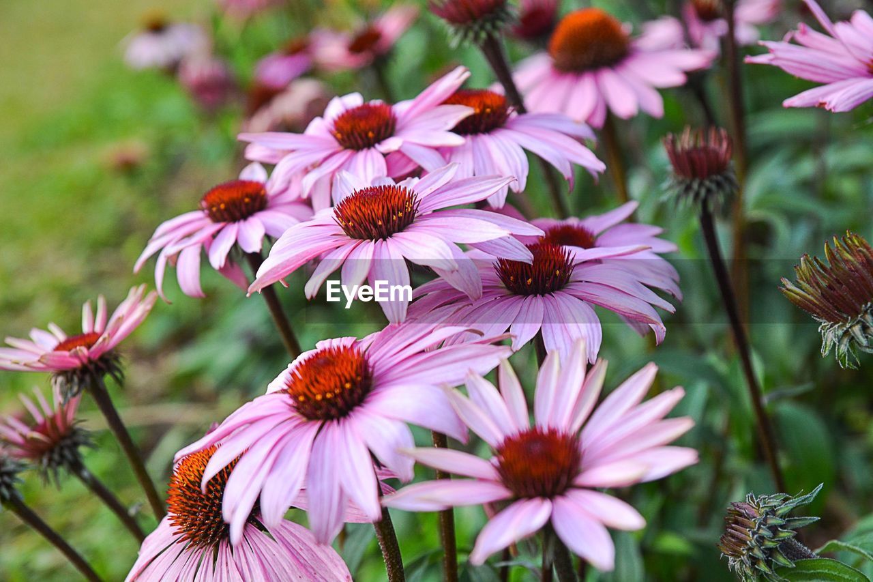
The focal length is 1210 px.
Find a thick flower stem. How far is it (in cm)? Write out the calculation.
Pixel: (742, 344)
Edges: (703, 205), (781, 488)
Span in the image = sqrt((781 - 703)**2 + (488 - 205)**2) = 294 px
Real span ~ 11.5 cm
Distance = focal length * real span / span in the image = 1210 * 11.5 / 294 = 47.3 cm
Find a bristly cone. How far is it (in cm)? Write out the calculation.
Pixel: (701, 168)
Edges: (691, 127), (713, 211)
Span in the image = sqrt((713 - 691)**2 + (211 - 127)**2) = 87 px
Real span ~ 3.3 cm
Distance = focal length * real span / span in the image = 1210 * 3.3 / 87 = 45.9 cm
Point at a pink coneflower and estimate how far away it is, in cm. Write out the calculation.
Pixel: (342, 424)
Edges: (224, 500), (496, 338)
Span in the image = sqrt((496 - 224)**2 + (500 - 338)**2) = 317 px
Real span ~ 8.9 cm
Distance = focal length * real span / span in the image = 1210 * 8.9 / 317 = 34.0 cm
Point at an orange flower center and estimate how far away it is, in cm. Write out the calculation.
Pixel: (198, 503)
Edges: (197, 452), (201, 546)
Span in the image = sqrt((201 - 197)**2 + (546 - 452)**2) = 94 px
Real span ~ 2.9 cm
Distance = focal length * real span / span in the image = 1210 * 2.9 / 94 = 37.3 cm
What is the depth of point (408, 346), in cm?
36.2
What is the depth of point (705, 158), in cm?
46.0
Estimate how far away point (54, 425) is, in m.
0.469
